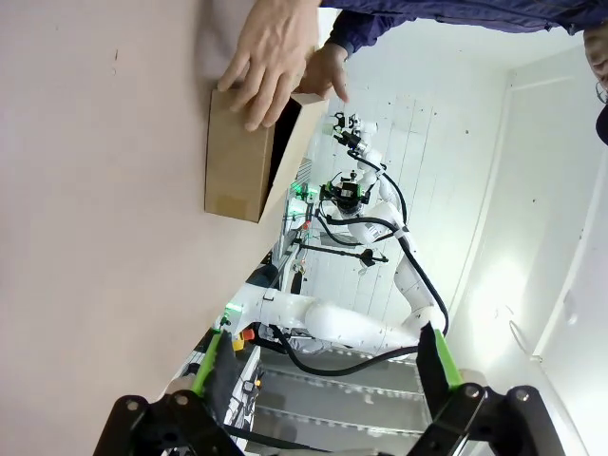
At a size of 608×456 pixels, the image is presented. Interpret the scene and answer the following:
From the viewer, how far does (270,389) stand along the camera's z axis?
136.81 inches

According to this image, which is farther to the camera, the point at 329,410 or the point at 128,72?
the point at 329,410

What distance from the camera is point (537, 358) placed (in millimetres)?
1894

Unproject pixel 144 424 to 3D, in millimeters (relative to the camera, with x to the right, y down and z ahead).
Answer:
(-50, 60, 89)

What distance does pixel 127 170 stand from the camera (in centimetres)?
29.3

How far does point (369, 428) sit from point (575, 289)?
232.7cm

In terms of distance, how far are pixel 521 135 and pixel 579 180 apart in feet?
3.41

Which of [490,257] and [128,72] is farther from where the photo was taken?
[490,257]

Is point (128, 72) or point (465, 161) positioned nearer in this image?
point (128, 72)

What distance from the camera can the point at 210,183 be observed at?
47.5 centimetres

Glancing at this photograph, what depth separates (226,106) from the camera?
1.396 ft

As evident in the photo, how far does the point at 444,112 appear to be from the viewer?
10.065 ft

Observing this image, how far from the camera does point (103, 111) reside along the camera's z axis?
0.24 meters

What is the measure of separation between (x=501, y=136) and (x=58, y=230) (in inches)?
144.79

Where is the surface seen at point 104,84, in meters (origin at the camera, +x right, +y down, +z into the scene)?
(-0.162, -0.121, 0.227)

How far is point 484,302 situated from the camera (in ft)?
9.71

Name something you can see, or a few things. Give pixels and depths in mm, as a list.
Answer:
- box [248,152]: 441 mm

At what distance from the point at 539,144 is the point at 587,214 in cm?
94.2
